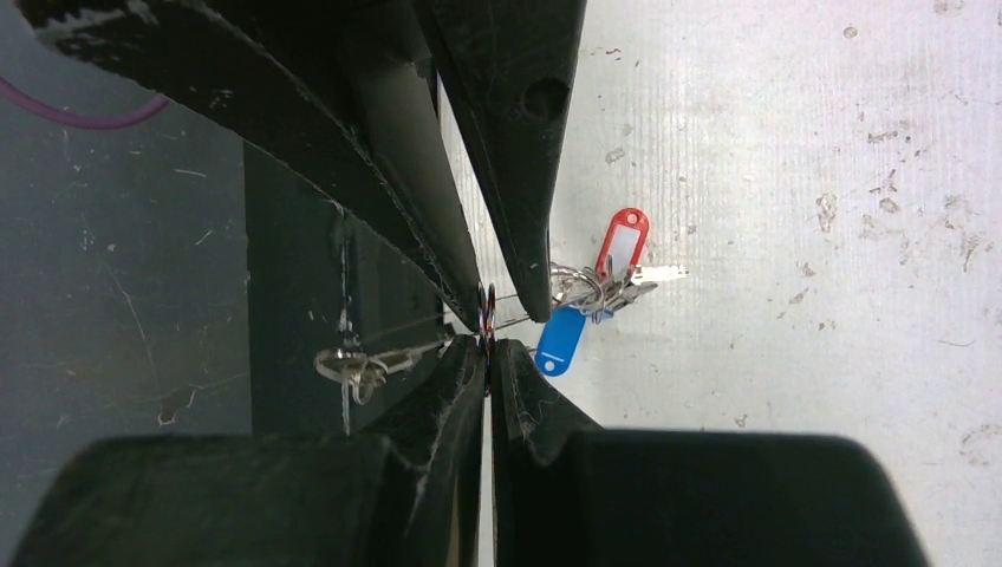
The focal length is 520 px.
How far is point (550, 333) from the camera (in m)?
0.313
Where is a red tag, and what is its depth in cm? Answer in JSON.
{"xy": [631, 225], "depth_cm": 30.7}
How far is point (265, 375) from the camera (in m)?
0.348
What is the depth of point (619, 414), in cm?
31.1
